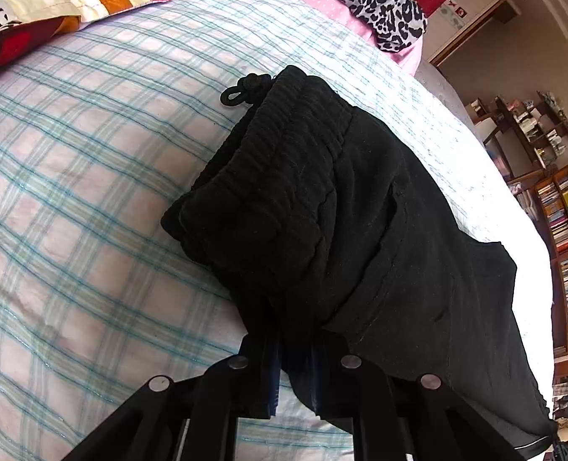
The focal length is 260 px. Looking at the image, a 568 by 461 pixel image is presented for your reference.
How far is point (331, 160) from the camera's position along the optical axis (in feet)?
0.440

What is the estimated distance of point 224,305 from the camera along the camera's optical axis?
12.2 cm

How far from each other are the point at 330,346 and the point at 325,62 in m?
0.344

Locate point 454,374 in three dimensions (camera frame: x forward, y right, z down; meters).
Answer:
(0.175, 0.162, 0.135)

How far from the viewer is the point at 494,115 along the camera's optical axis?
89.59 inches

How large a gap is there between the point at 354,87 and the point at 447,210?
20.3 centimetres

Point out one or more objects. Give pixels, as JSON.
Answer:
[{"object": "checked bedspread", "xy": [65, 221]}]

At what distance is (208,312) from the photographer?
4.61 inches

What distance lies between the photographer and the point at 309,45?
0.948ft

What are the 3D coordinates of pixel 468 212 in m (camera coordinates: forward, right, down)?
(0.345, 0.304, -0.035)

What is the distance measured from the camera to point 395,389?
6.5 centimetres

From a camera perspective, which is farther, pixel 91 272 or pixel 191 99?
pixel 191 99

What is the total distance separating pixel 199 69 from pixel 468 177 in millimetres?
466

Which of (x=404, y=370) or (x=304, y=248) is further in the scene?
(x=404, y=370)

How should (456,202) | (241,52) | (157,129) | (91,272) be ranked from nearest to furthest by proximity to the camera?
(91,272) → (157,129) → (241,52) → (456,202)

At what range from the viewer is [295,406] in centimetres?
11.6

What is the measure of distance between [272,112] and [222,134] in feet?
0.189

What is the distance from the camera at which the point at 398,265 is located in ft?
0.560
